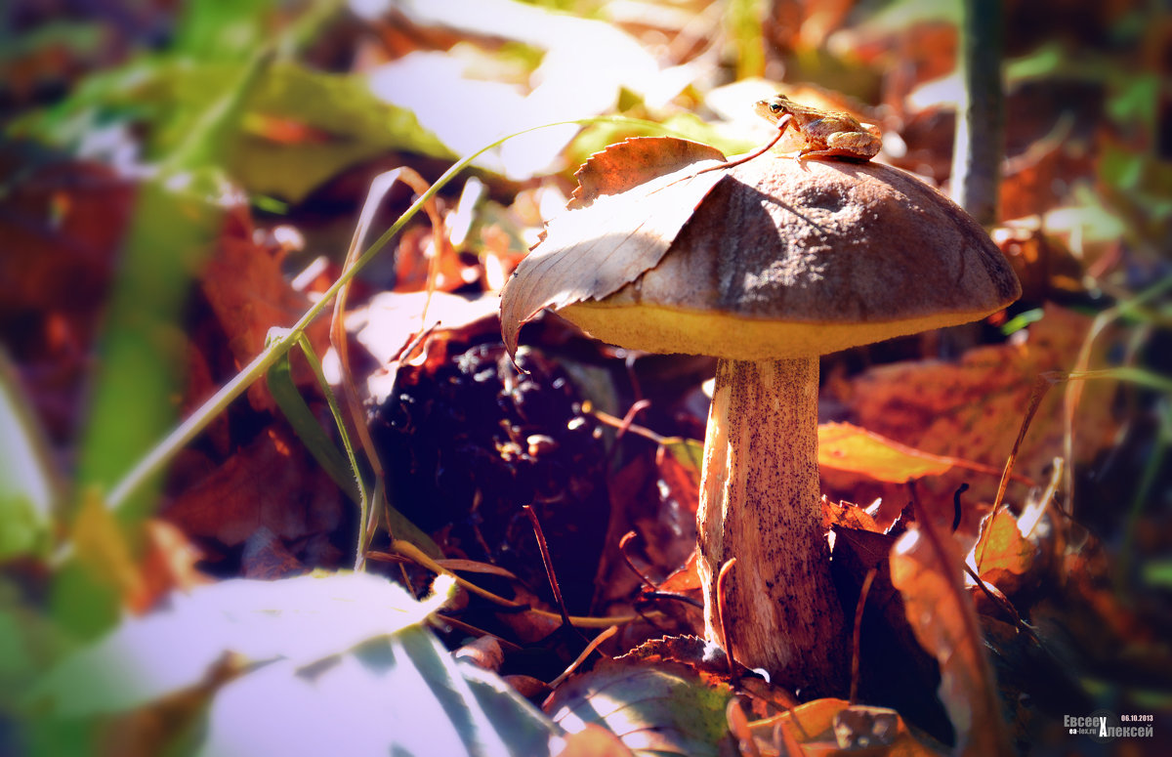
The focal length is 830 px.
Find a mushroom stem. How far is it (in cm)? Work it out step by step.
Pixel: (769, 524)
Edges: (750, 362), (787, 684)
Apparent span = √((787 - 750)² + (684 - 362)²) = 324 px
Physical span ≈ 5.9 cm
Depth = focal length · physical span / apparent span = 830 · 5.9 / 324 = 15.1 cm
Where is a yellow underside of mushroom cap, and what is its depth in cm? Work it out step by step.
Pixel: (737, 332)
Edges: (558, 315), (994, 311)
Apparent span = √((994 - 558)² + (315 - 311)²) = 436 px
Physical span ≈ 6.8 cm
Depth = focal length · physical span / apparent span = 830 · 6.8 / 436 = 12.9 cm
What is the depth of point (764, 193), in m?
0.129
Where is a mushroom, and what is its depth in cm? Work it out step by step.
Pixel: (767, 346)
Edges: (738, 660), (827, 163)
Apparent span = √((827 - 738)² + (660 - 163)²) = 505 px
Physical span ≈ 7.9 cm
Depth = focal length · physical span / apparent span = 830 · 7.9 / 505 = 13.0 cm
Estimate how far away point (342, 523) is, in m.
0.179
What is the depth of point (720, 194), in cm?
13.0
